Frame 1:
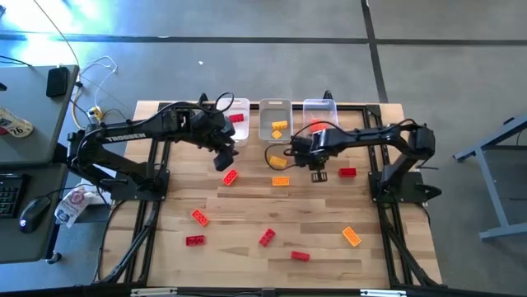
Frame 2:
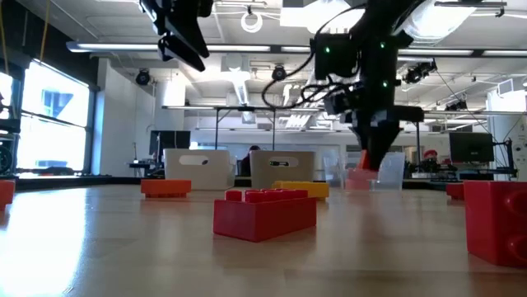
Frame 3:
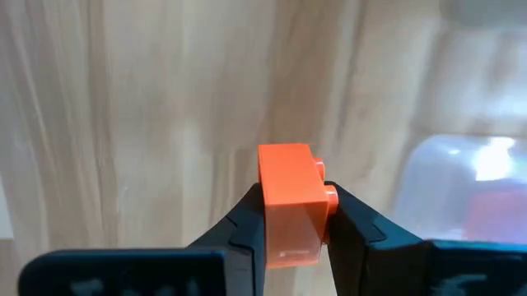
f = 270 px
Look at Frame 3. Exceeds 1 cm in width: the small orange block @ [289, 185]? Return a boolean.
True
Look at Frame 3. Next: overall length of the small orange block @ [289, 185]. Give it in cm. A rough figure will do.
4
